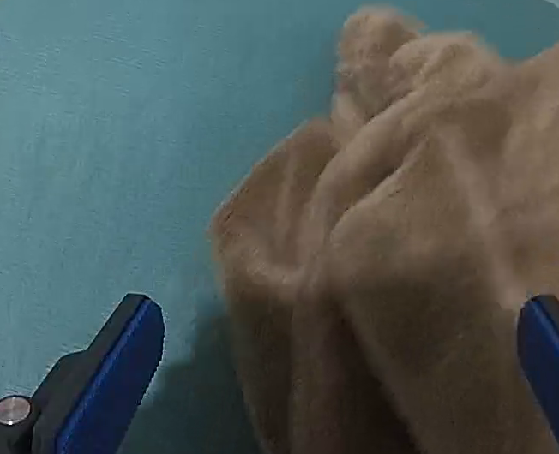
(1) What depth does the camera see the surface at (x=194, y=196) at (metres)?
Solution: Estimated at 0.197 metres.
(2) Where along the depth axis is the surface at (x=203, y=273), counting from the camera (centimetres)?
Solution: 19.1 centimetres from the camera.
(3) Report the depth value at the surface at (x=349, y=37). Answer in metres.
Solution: It's 0.227 metres away.
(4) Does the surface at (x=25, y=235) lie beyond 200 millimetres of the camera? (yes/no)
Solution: no
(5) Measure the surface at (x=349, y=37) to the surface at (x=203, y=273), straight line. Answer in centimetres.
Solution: The distance is about 12.4 centimetres.
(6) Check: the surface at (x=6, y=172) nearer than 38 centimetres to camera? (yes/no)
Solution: yes
